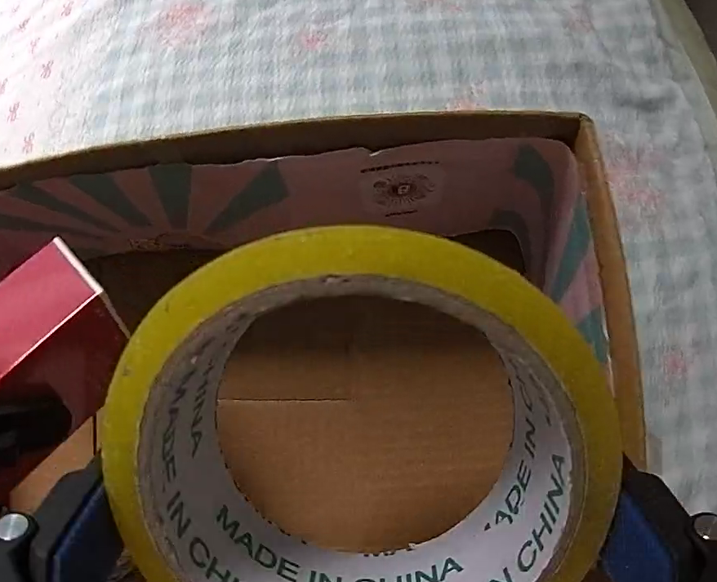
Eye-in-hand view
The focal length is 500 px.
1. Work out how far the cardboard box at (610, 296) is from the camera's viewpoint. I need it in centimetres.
12.8 cm.
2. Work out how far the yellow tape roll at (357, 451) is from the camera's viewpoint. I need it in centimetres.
22.0 cm.
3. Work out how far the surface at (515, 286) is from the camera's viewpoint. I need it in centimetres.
7.9 cm.
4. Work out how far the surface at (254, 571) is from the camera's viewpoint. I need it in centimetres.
10.4 cm.
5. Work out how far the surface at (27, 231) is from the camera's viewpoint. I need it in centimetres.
20.2 cm.
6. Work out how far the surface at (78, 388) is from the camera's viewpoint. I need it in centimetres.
14.4 cm.
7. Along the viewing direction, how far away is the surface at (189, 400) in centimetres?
10.3 cm.
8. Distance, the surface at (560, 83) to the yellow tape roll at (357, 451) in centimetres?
22.1 cm.
